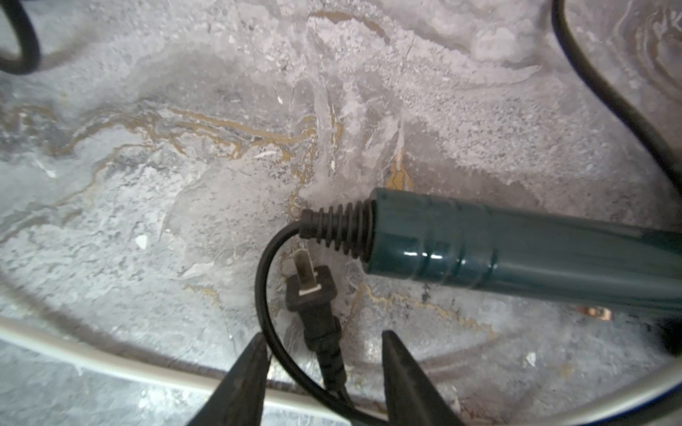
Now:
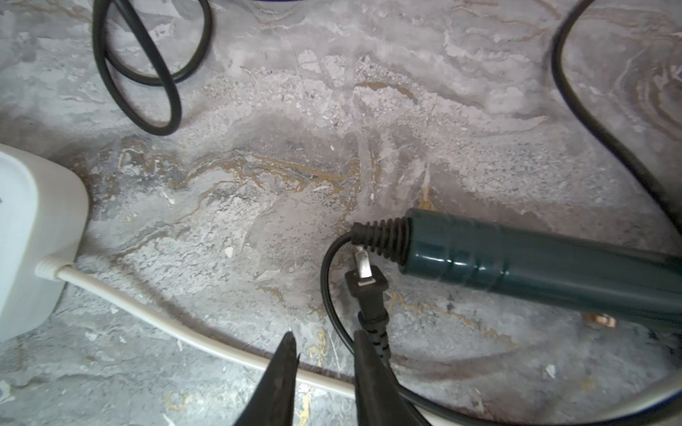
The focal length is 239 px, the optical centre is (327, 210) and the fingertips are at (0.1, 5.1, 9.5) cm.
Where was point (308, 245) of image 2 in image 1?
[251, 229]
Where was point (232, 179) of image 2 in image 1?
[140, 142]
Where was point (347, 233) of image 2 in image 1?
[296, 221]
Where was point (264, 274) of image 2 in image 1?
[192, 269]
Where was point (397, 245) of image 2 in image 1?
[358, 237]
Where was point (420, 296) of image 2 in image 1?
[391, 285]
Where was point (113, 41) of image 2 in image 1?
out of view
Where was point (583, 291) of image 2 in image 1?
[577, 282]
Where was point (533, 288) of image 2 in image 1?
[524, 283]
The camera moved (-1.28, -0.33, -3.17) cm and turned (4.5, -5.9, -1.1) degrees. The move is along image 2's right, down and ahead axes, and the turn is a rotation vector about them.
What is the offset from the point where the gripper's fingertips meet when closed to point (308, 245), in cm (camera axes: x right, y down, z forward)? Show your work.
In image 1: (251, 229)
Lens distortion: small
Corrected for the turn = (251, 229) rotated by (-4.5, 5.9, 1.1) degrees = (276, 246)
Disparity in x = 276 - 308 = -32 px
Pixels from centre = 276 - 327 = -51 px
Depth = (focal length · move right - pixels from centre · move ahead) / disparity = (239 · (-1.28) - (-51) · (-3.17)) / (-32) = (-305.92 - 161.67) / (-32) = -467.59 / (-32) = 14.6 cm
Right of the camera = (x - centre x) · depth / focal length = (308 - 327) · 14.6 / 239 = -1.2 cm
Down from the camera = (y - centre y) · depth / focal length = (245 - 210) · 14.6 / 239 = 2.1 cm
From the fingertips = (right, down, depth) - fingertips = (-1.2, 2.1, 14.6) - (0.1, 5.1, 9.5) = (-1.3, -3.0, 5.1) cm
Would the fingertips close on that exact spot? no
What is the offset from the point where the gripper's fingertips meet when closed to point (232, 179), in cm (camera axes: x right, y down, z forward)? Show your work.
In image 1: (140, 142)
Lens distortion: small
Corrected for the turn = (140, 142) rotated by (-4.5, 5.9, 1.1) degrees = (181, 163)
Disparity in x = 181 - 232 = -51 px
Pixels from centre = 181 - 327 = -146 px
Depth = (focal length · move right - pixels from centre · move ahead) / disparity = (239 · (-1.28) - (-146) · (-3.17)) / (-51) = (-305.92 - 462.82) / (-51) = -768.74 / (-51) = 15.1 cm
Right of the camera ≈ -6.0 cm
Down from the camera ≈ -1.8 cm
From the fingertips = (right, down, depth) - fingertips = (-6.0, -1.8, 15.1) - (0.1, 5.1, 9.5) = (-6.1, -6.9, 5.6) cm
Would the fingertips close on that exact spot? no
